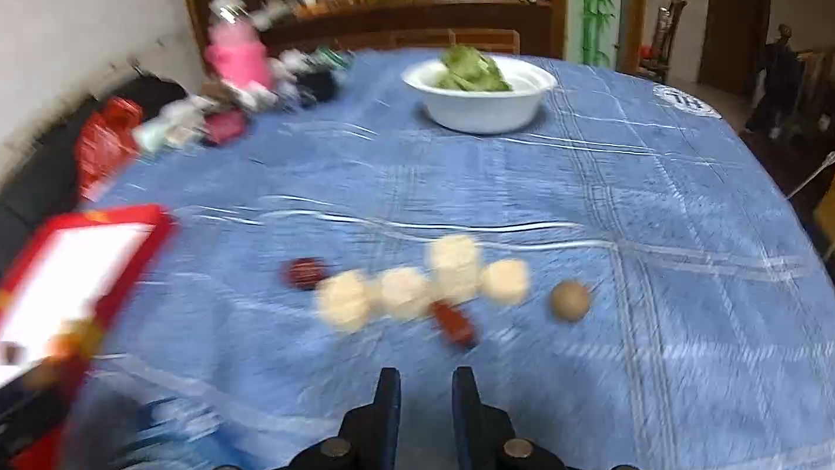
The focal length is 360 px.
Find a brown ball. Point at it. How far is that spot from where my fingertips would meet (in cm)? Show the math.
Where the fingertips would meet: at (425, 389), depth ≈ 12.9 cm
Brown ball: at (570, 300), depth ≈ 17.1 cm
Ahead = object depth - fingertip depth = 17.1 - 12.9 = 4.2 cm
Right of the fingertips ≈ 7.3 cm
Down from the fingertips ≈ -3.1 cm
Total distance = sqrt(ahead^2 + right^2 + down^2) = sqrt(4.2^2 + 7.3^2 + (-3.1)^2) = 9.0 cm
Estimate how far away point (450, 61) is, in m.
0.327
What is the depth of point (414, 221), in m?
0.239
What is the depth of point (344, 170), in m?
0.288
